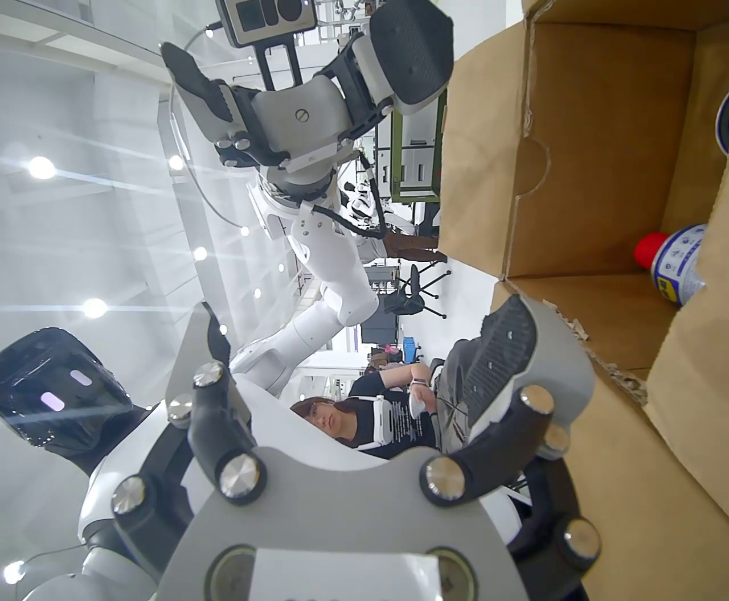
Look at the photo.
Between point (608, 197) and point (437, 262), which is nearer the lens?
point (608, 197)

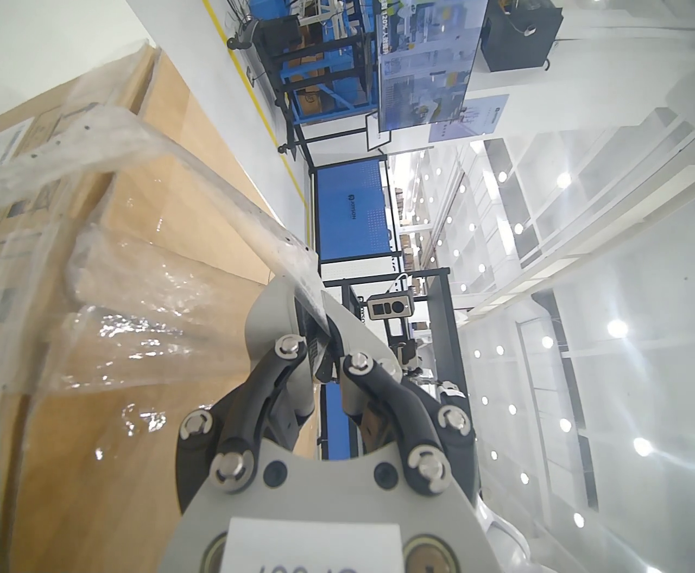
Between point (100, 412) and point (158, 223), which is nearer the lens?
point (100, 412)

